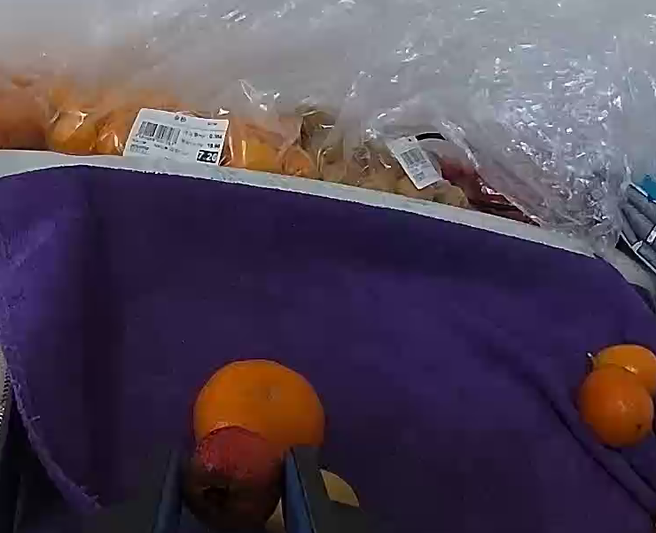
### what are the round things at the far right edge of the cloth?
small orange fruits

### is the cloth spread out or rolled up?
spread out

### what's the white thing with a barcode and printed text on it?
a price label

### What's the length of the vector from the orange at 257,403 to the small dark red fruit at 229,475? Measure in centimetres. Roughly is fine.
about 5 centimetres

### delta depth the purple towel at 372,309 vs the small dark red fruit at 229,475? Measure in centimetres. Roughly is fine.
about 15 centimetres

